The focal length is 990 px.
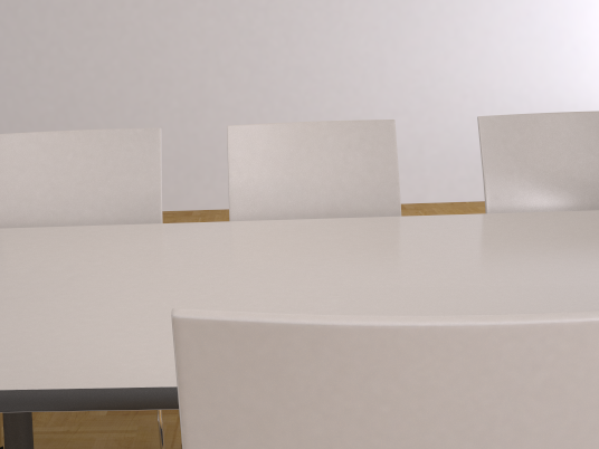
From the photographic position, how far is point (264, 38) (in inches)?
278

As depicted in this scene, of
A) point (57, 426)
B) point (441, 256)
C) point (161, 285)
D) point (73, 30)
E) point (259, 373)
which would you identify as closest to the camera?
point (259, 373)

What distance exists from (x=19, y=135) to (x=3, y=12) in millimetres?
4563

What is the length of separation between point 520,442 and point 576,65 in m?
6.73

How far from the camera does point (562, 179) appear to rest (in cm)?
282

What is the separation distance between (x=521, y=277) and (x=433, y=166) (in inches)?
218

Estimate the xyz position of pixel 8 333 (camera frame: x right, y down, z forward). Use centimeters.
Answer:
(-44, 17, 148)

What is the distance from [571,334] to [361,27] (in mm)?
6489

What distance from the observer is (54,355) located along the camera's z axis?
53.9 inches

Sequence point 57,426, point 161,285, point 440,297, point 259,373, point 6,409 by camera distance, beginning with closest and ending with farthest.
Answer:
point 259,373 → point 6,409 → point 440,297 → point 161,285 → point 57,426

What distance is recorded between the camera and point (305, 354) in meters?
0.78

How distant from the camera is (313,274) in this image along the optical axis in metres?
1.84

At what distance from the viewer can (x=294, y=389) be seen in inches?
31.4

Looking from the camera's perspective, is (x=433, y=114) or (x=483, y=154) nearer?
(x=483, y=154)

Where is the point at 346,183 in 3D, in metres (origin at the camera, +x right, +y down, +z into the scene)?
(0.13, -0.12, 2.80)

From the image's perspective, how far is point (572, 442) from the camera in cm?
82

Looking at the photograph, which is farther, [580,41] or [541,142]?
[580,41]

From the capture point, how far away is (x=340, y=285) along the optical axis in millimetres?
1747

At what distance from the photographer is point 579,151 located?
2.84 m

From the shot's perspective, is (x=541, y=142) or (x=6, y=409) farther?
(x=541, y=142)

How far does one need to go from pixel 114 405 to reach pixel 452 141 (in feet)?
20.4

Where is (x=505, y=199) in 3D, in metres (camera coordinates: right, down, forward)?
(0.56, -0.07, 2.80)

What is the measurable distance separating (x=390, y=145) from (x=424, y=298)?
1204 mm
